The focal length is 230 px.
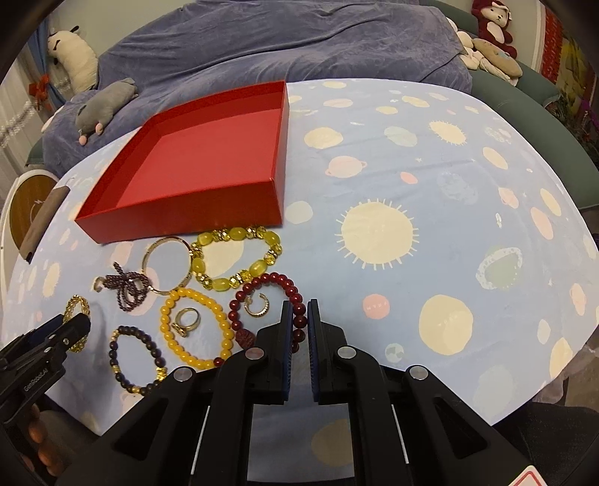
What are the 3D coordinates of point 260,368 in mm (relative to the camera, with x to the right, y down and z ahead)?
(-13, 39, 69)

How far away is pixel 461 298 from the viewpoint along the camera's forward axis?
144 mm

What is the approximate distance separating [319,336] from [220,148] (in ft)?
0.903

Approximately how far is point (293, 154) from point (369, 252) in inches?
5.67

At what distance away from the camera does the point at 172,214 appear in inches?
6.81

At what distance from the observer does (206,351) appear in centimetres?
14.5

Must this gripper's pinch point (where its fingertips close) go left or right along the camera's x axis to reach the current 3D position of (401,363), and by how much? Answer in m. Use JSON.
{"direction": "right", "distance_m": 0.064}

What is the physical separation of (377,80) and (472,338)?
50.2cm

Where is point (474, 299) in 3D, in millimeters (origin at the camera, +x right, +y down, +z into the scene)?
(136, 37, 142)

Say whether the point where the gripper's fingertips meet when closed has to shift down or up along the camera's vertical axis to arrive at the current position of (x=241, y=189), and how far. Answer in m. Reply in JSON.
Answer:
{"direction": "up", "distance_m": 0.080}

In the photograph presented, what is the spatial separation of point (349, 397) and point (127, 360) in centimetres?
18.3

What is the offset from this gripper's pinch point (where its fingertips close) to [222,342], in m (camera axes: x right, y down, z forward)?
(-0.054, 0.025, 0.015)

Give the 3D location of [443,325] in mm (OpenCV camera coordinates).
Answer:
(101, 52, 137)

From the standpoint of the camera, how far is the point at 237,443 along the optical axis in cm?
3.7

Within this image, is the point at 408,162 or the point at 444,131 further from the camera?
the point at 444,131

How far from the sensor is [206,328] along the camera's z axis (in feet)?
0.505

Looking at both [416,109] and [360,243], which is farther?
[416,109]

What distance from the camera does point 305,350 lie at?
0.462 ft

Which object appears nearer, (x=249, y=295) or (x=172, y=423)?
(x=172, y=423)

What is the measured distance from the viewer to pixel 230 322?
0.509 ft

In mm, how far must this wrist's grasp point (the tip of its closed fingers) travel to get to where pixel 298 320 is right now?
12

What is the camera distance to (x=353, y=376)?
0.063 meters

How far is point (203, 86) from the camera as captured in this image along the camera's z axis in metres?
0.677

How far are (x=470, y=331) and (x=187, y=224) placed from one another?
0.244 m

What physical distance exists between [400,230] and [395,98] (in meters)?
0.306

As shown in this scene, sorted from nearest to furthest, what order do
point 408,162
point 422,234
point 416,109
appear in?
point 422,234, point 408,162, point 416,109

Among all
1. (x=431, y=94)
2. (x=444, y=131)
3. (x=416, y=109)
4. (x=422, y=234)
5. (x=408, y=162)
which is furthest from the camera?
(x=431, y=94)
